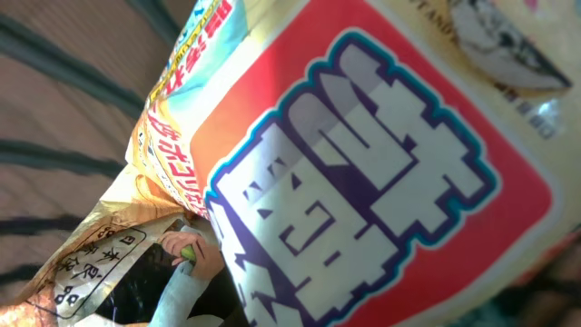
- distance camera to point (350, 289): 54mm
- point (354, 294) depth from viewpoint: 53mm
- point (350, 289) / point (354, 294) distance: 1mm
